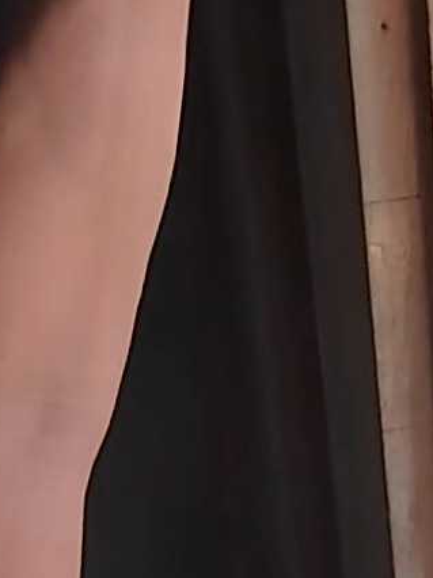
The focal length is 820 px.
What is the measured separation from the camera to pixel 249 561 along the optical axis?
4.647 ft

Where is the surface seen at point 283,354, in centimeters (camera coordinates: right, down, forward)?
(11.4, 11.6, 140.9)

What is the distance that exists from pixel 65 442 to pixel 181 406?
121.8cm

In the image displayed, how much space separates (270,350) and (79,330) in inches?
45.80

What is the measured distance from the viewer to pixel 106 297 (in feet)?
0.914

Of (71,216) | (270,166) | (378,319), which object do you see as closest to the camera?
(71,216)

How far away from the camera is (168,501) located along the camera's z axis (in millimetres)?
1457

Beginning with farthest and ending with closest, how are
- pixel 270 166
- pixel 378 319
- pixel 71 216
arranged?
pixel 270 166, pixel 378 319, pixel 71 216

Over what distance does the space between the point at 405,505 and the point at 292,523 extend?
996 millimetres

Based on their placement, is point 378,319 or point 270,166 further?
point 270,166

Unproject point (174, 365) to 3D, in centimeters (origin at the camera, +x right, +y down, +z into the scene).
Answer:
(-7.4, 13.9, 145.7)

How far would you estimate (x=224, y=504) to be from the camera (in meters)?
1.438

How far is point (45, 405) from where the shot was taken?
0.252 m

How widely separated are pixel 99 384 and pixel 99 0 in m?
0.124

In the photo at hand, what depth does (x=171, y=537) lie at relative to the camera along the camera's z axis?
57.10 inches

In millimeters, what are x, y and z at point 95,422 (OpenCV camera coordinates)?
(-40, 45, 272)

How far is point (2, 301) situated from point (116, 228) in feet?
0.172

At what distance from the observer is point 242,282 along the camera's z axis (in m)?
1.436

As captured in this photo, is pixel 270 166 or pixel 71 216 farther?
pixel 270 166

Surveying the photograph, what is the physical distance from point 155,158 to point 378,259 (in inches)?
6.79

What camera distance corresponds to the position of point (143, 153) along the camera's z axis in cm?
29.8

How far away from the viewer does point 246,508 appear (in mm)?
1427
